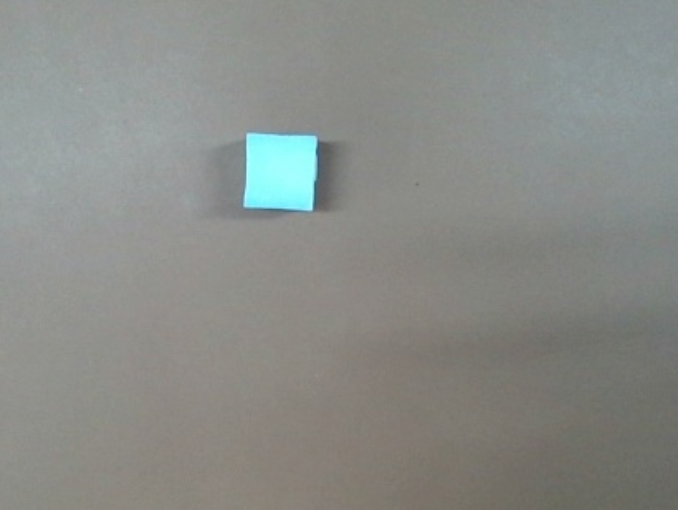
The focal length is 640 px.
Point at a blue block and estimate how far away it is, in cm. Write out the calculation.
Pixel: (280, 161)
Edge pixels: (279, 210), (283, 135)
Size in the image = sqrt((283 - 279)^2 + (210 - 135)^2) = 75 px
True size: about 6.1 cm
Distance = focal length * true size / size in the image = 640 * 6.1 / 75 = 52.1 cm
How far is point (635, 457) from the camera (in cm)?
63.5
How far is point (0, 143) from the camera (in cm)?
59.5
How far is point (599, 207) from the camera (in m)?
0.585
